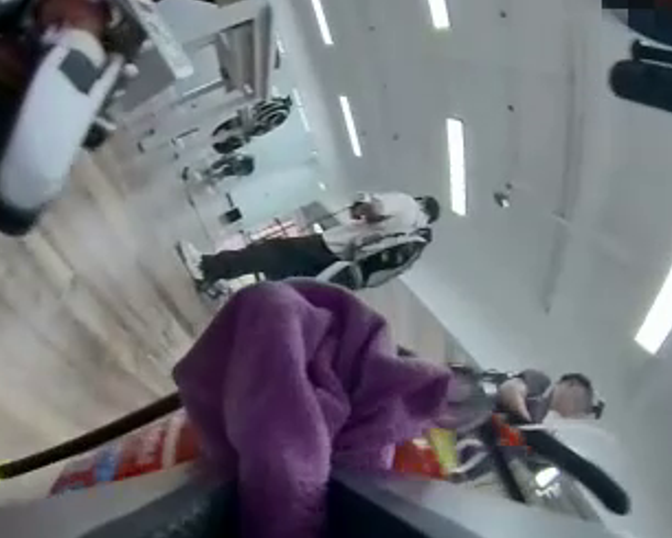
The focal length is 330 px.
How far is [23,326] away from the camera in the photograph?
13.57 inches

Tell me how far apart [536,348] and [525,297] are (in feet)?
2.628

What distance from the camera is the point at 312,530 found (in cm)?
7.8

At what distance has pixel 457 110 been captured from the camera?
4.286 meters

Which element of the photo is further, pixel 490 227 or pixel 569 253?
pixel 490 227

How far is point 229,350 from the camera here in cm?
10.1

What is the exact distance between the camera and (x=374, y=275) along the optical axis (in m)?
1.821

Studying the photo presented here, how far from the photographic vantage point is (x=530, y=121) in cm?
326.4

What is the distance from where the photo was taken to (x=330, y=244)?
173.9cm

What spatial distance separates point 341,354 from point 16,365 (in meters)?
0.468

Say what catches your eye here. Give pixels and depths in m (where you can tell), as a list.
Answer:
- extinguisher [148, 449]
- cloth [293, 400]: 0.090 m

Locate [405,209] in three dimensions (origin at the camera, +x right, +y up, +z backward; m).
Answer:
(0.368, 0.314, -1.769)

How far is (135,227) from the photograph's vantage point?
96.6cm

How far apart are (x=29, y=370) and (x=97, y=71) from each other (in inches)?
17.52

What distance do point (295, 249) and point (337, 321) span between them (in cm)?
159.8

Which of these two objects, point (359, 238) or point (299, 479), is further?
point (359, 238)

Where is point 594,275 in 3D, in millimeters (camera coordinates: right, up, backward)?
(2724, -26, -3140)

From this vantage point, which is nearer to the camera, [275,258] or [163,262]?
[163,262]
